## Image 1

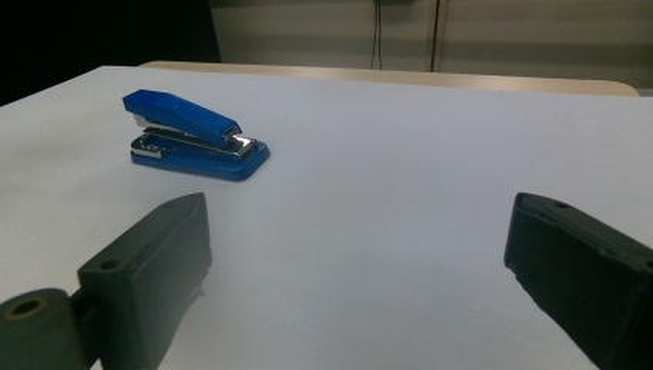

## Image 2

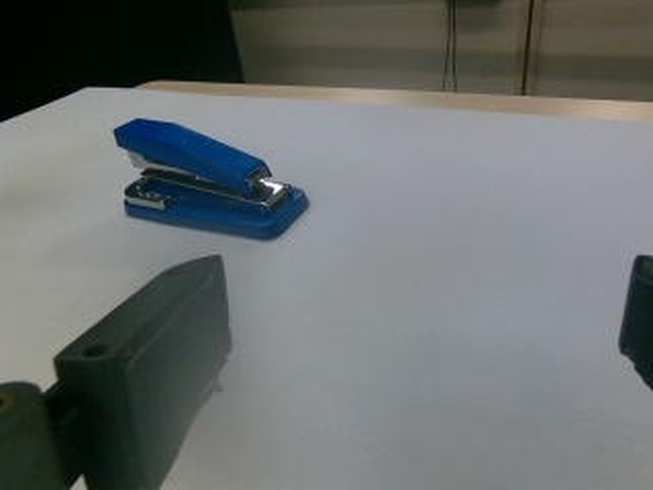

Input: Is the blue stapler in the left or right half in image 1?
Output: Left.
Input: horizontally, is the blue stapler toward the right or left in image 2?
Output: Left.
